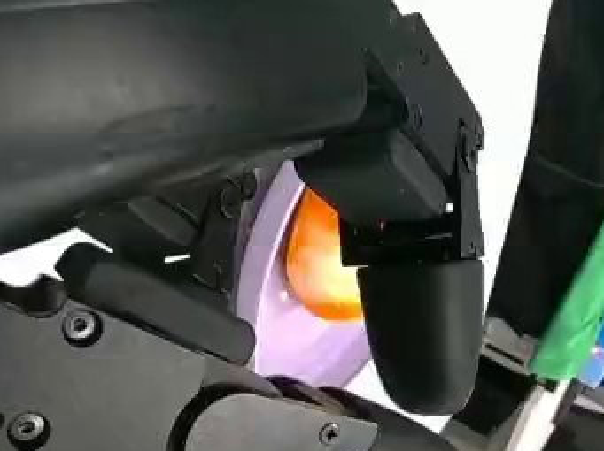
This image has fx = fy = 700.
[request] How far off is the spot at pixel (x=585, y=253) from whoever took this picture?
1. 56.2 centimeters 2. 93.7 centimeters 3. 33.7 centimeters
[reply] 2
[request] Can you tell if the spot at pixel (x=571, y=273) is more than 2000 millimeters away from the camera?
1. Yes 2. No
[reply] 2
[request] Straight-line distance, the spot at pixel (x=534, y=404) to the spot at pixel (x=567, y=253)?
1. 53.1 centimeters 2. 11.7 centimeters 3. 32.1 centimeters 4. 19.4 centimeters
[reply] 3
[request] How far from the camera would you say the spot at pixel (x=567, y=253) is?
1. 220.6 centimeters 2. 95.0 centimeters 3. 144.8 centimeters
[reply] 2
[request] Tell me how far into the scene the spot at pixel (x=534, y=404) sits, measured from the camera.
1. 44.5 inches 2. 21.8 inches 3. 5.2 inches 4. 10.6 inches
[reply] 1
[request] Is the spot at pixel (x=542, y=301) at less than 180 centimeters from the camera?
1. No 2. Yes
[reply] 2
